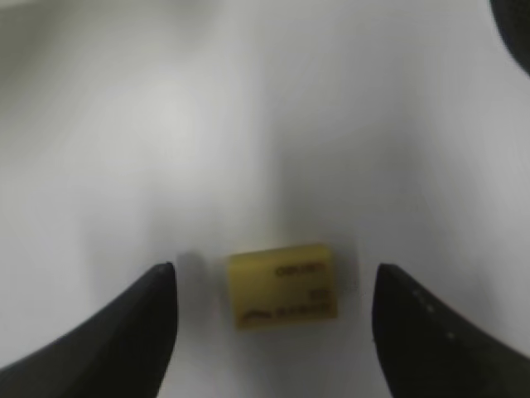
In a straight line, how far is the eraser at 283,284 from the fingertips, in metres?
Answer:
0.004 m
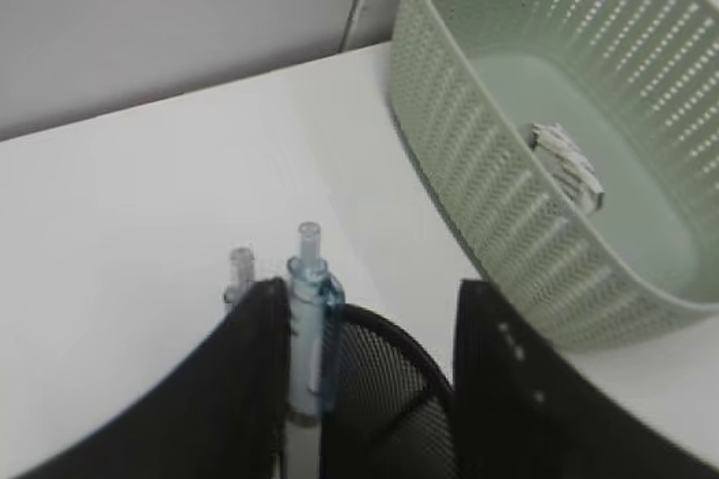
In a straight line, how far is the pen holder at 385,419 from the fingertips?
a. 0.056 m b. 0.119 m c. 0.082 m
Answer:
c
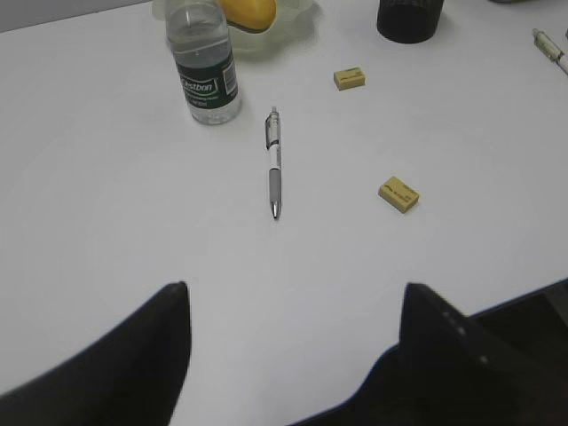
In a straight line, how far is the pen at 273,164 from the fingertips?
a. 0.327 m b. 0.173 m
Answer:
a
